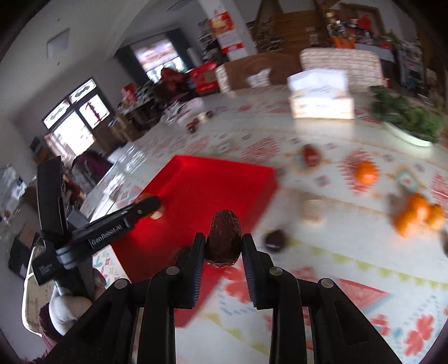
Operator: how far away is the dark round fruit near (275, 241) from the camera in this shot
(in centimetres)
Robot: About 17.2 cm
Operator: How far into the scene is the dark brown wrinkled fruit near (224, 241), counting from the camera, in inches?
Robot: About 4.5 in
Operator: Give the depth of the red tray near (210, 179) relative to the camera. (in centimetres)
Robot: About 31.2 cm
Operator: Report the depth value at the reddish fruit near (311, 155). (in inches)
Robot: About 8.7 in
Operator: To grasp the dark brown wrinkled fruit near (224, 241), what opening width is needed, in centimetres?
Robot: About 2.5 cm
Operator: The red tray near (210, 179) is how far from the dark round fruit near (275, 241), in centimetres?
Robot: About 17.7 cm
